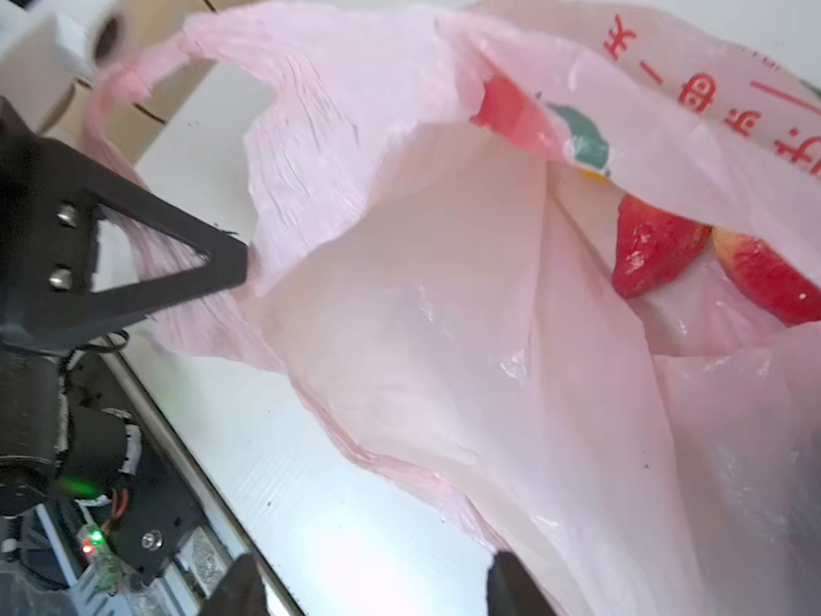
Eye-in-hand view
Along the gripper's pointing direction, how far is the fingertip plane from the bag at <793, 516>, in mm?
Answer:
108mm or so.
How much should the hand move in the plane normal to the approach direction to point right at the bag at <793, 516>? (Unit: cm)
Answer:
It's 20.0cm right and 11.2cm down.
